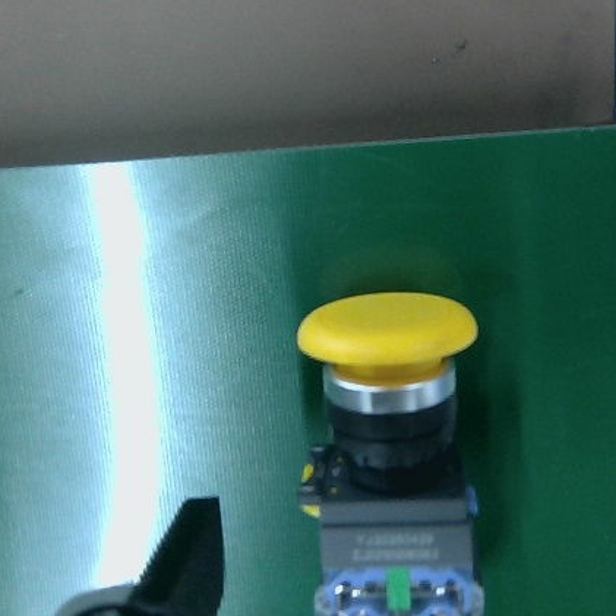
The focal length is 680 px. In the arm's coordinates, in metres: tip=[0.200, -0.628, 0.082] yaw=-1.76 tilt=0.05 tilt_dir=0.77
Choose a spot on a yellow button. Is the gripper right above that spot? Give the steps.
Yellow button: at (392, 337)
Spot straight below the gripper: (424, 509)
Error right in the image ≈ -0.007 m
Error up in the image ≈ 0.042 m
Image right, in the arm's axes = (cos(yaw), sin(yaw)) = (cos(-1.76), sin(-1.76)) = (-0.188, -0.982)
Image up, in the arm's axes = (-sin(yaw), cos(yaw)) = (0.982, -0.188)
Move = error right × image right + error up × image up = -0.007 × (-0.188, -0.982) + 0.042 × (0.982, -0.188) = (0.043, -0.001) m
New position = tip + move = (0.200, -0.628) + (0.043, -0.001) = (0.243, -0.629) m
Distance to move = √(0.043² + (-0.001)²) = 0.043 m
Lined up (within 0.02 m)? 0.043 ≥ 0.02, so no
